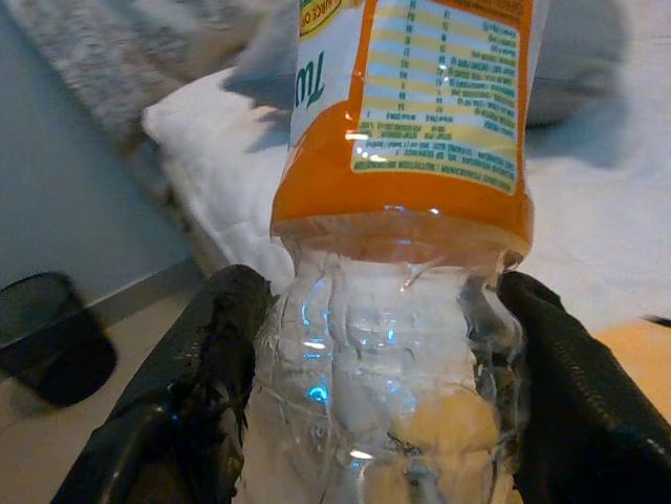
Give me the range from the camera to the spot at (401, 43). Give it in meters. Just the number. 0.072
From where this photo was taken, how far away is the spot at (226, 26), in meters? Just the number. 0.915
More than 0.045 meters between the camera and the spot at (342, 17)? yes
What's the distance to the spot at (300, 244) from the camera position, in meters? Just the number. 0.079
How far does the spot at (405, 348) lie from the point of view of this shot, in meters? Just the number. 0.071
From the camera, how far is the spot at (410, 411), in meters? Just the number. 0.068
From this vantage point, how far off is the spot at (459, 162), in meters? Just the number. 0.070
